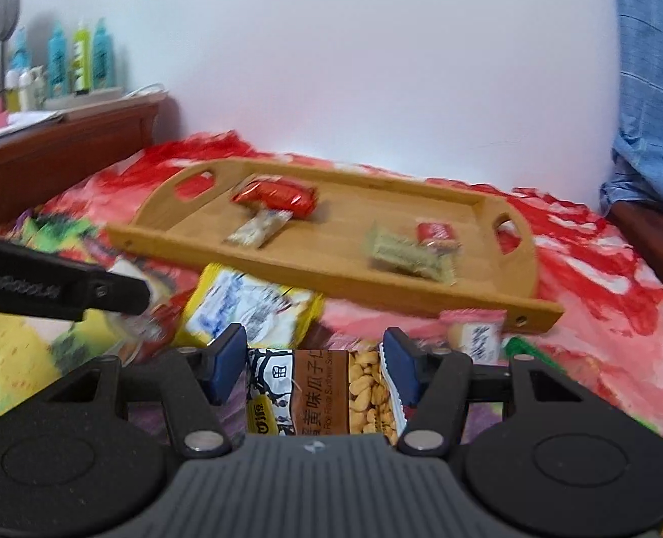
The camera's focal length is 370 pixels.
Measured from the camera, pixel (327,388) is 12.9 cm away.
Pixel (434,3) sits 53.9 cm from the camera.
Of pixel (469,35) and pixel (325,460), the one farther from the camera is pixel (469,35).
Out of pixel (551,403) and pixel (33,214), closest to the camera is pixel (551,403).
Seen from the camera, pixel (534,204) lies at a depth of 56.9 cm.
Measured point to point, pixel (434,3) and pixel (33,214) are 75.0 cm apart.
